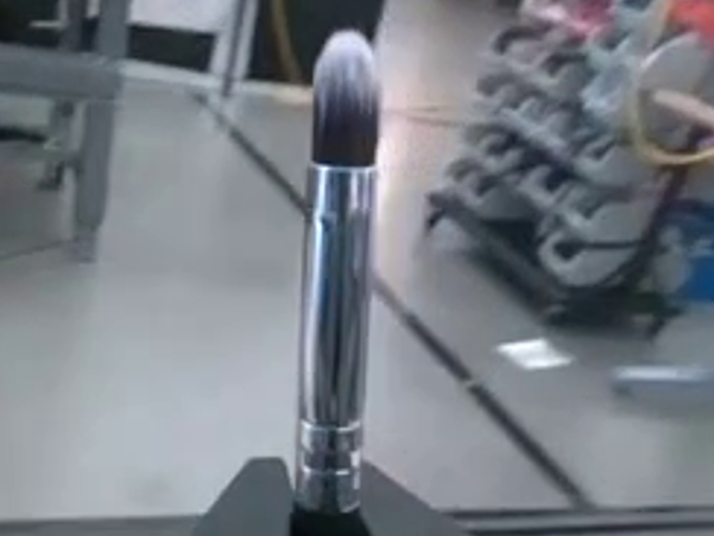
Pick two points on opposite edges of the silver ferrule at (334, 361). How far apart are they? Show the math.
Real span: about 3.3 cm
Edges: (330, 511), (341, 169)
Span in the image = sqrt((341 - 330)^2 + (511 - 169)^2) = 342 px
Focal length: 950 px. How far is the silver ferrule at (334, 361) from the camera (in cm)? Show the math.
Depth = focal length * real span / span in the image = 950 * 3.3 / 342 = 9.2 cm
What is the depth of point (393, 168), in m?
4.21
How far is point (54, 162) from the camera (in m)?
3.11
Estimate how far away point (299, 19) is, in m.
4.75
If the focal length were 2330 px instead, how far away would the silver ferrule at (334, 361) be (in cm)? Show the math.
Depth = focal length * real span / span in the image = 2330 * 3.3 / 342 = 22.5 cm
